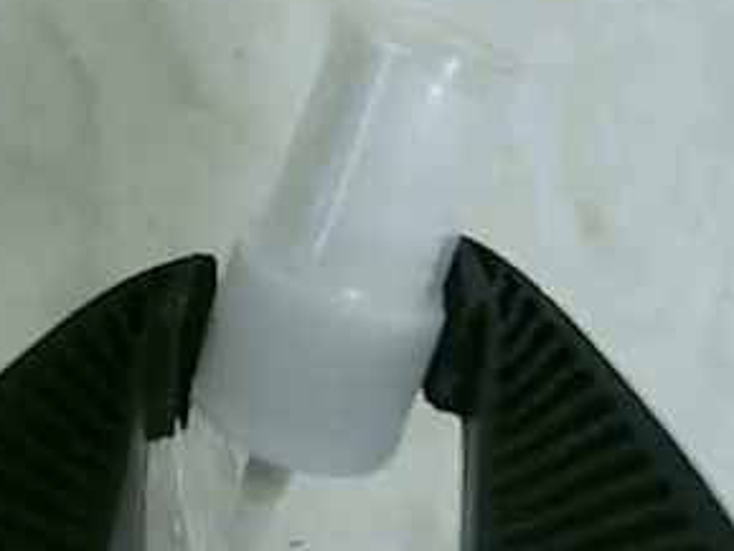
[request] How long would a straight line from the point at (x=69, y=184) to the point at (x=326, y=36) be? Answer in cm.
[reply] 4.6 centimetres
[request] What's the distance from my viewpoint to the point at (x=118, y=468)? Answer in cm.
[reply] 10.1 centimetres
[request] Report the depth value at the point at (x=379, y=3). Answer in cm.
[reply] 17.0 centimetres
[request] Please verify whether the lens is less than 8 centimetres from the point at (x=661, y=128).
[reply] No
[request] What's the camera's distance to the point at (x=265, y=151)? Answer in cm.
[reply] 17.5 centimetres
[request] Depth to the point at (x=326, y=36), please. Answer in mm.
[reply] 171 millimetres
